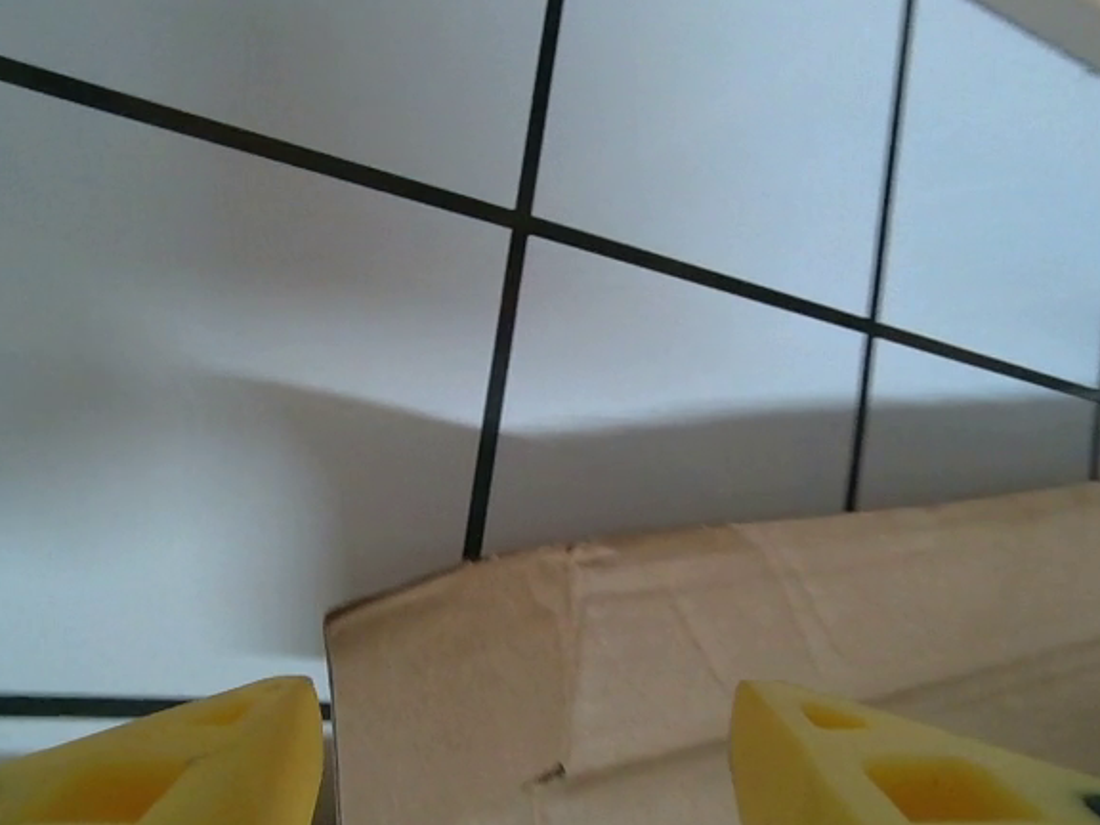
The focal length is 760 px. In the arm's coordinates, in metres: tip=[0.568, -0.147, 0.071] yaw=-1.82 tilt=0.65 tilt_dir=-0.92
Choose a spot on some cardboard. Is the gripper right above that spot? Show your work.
Cardboard: at (531, 701)
Going straight down, the gripper lands at: (412, 637)
Error right in the image ~ 0.024 m
Error up in the image ~ -0.014 m
Image right, in the arm's axes = (cos(yaw), sin(yaw)) = (cos(-1.82), sin(-1.82)) = (-0.247, -0.969)
Image up, in the arm's axes = (-sin(yaw), cos(yaw)) = (0.969, -0.247)
Move = error right * image right + error up * image up = 0.024 * (-0.247, -0.969) + (-0.014) * (0.969, -0.247) = (-0.019, -0.020) m
New position = tip + move = (0.568, -0.147) + (-0.019, -0.020) = (0.549, -0.167) m
Distance to move = sqrt((-0.019)**2 + (-0.020)**2) = 0.028 m
Lined up (within 0.02 m)? 0.028 >= 0.02, so no
